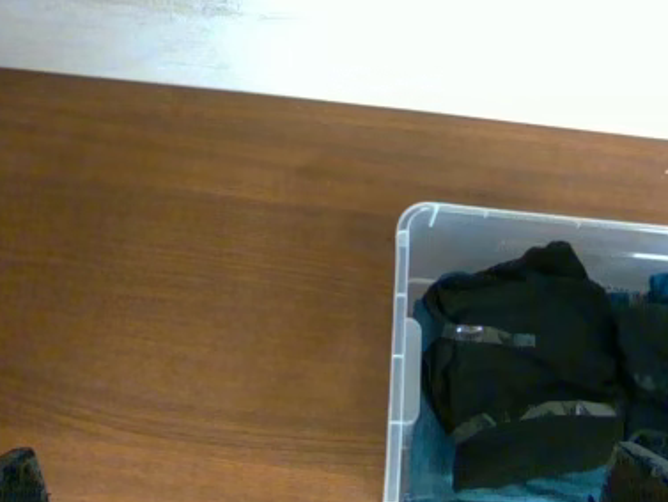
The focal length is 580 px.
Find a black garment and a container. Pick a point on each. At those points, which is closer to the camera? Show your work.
Black garment: at (527, 364), depth ≈ 45.3 cm
Container: at (452, 238), depth ≈ 52.9 cm
Comparison: 45.3 < 52.9
Closer to the camera: black garment
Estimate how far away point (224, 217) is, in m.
0.639
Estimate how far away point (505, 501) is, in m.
0.436
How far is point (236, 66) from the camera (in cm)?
67.1
